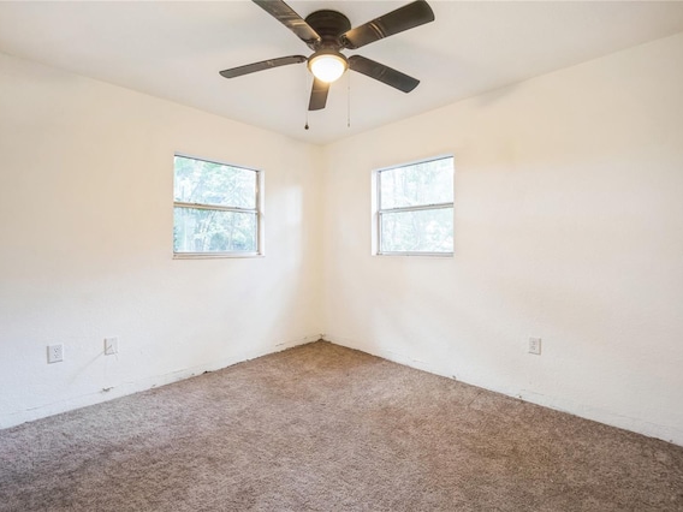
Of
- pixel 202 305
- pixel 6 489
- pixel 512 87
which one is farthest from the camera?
pixel 202 305

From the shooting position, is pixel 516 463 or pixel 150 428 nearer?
pixel 516 463

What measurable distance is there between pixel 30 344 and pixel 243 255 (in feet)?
5.50

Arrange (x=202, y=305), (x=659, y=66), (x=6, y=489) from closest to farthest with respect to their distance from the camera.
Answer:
(x=6, y=489)
(x=659, y=66)
(x=202, y=305)

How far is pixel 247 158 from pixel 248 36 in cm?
149

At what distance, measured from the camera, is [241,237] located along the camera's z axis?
3418 mm

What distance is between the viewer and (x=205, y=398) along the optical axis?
2.56 metres

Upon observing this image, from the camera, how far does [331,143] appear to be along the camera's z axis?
13.0 ft

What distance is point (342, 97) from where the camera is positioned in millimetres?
2750

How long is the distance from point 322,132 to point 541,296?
2.60 meters

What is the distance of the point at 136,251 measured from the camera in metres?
2.66

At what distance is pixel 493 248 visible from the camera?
2660 mm

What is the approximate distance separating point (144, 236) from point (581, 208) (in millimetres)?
3263

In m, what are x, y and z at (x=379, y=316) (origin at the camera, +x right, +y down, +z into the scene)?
(0.40, 0.64, 3.48)

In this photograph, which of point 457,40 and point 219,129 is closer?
point 457,40

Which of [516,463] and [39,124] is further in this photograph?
[39,124]

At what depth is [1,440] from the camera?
1.99 metres

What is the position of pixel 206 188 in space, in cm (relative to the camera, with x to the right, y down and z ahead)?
(-127, -64, 313)

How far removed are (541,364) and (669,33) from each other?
7.18 ft

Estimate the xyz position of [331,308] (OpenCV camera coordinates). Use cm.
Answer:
(-12, 63, 398)

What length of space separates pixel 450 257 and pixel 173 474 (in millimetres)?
2442

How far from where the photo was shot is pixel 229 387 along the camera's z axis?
2.74 meters

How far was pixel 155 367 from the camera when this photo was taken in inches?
109
